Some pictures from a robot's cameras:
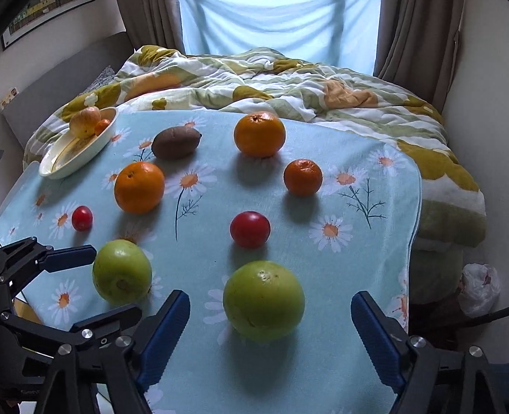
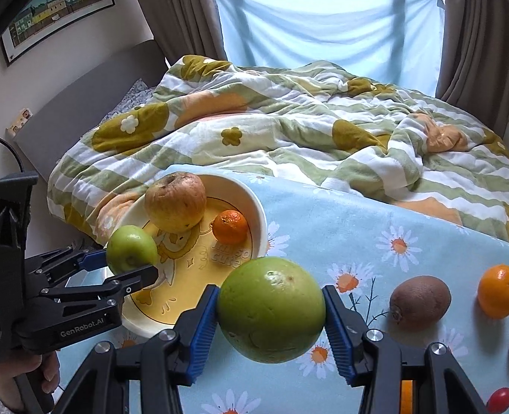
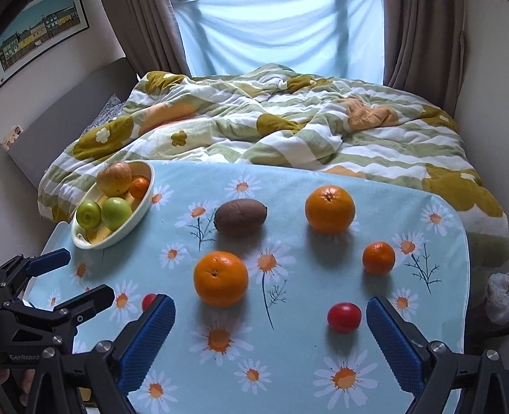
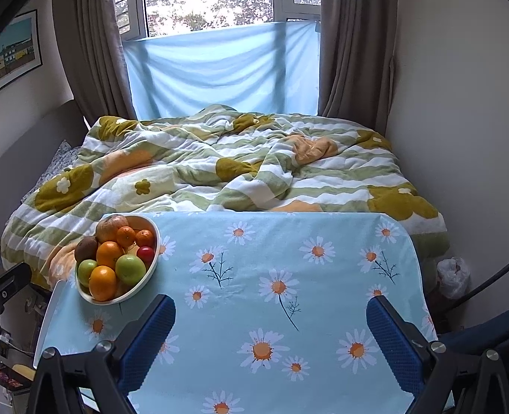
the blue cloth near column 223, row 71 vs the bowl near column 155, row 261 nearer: bowl
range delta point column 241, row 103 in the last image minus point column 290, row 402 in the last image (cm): 128
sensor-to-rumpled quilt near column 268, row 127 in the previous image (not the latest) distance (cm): 72
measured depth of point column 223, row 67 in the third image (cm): 142
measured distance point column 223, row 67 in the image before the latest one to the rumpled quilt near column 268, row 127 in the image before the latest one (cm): 106
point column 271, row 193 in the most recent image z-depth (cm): 73
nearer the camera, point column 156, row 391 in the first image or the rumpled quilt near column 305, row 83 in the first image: point column 156, row 391 in the first image
